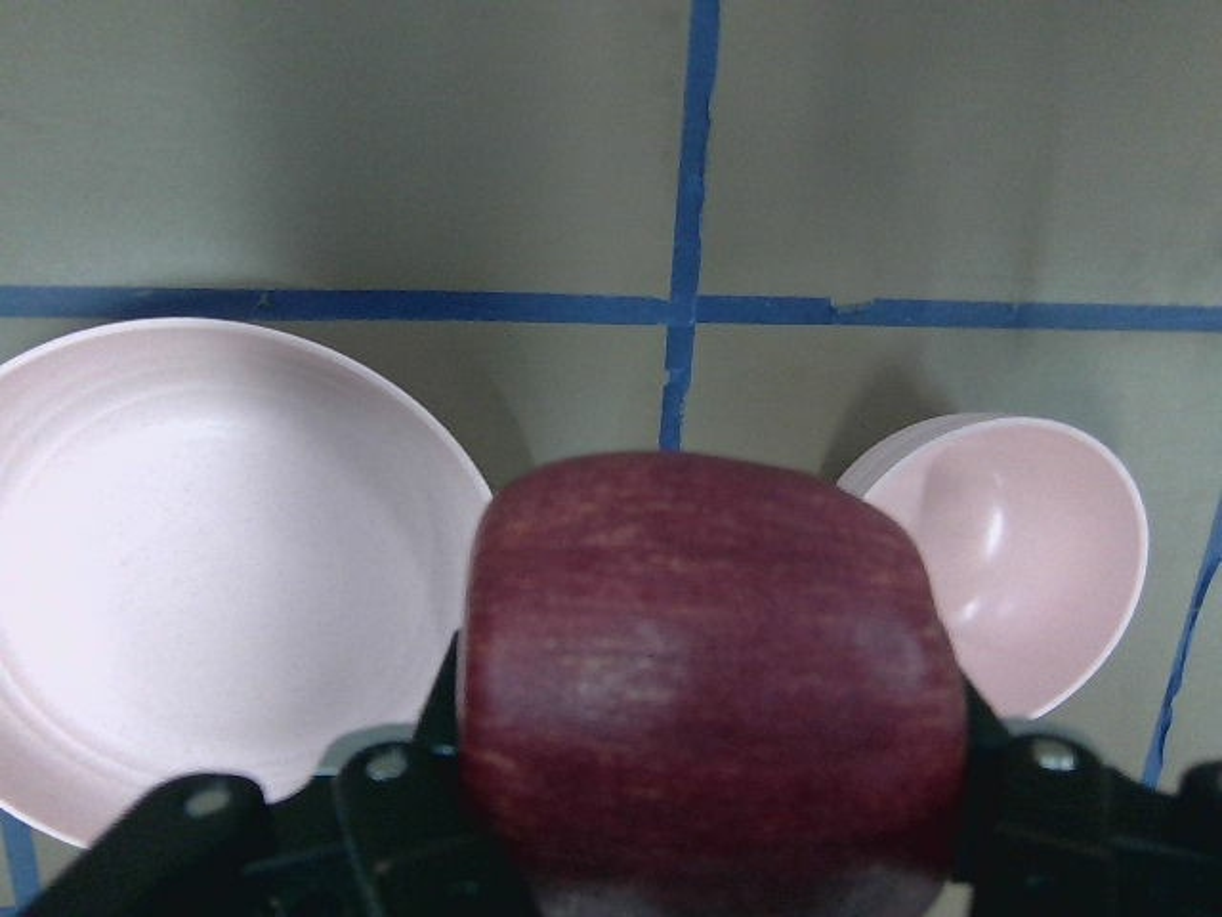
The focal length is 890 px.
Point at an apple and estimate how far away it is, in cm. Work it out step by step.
Pixel: (715, 707)
Opposite edges: (461, 682), (961, 686)
Size in the image = √((961 - 461)² + (686 - 682)²) = 500 px
Real size ≈ 6.8 cm
Distance = focal length · real size / size in the image = 890 · 6.8 / 500 = 12.1 cm
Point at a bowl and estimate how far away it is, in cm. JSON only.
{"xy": [1020, 511], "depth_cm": 35.2}
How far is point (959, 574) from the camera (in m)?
0.370
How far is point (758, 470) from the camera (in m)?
0.142
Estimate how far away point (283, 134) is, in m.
0.277
